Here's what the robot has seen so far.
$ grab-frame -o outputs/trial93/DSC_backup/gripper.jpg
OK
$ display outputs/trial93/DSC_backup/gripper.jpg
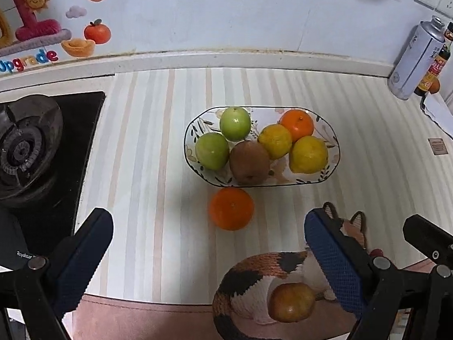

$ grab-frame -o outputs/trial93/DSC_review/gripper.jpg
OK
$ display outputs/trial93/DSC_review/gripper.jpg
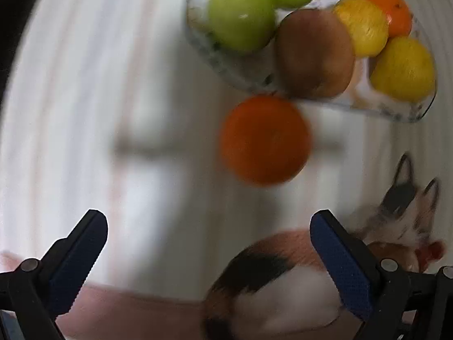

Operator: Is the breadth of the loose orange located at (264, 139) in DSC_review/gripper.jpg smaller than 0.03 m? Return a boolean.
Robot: False
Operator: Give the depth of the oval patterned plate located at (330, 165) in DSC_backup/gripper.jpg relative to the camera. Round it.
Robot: 0.40 m.
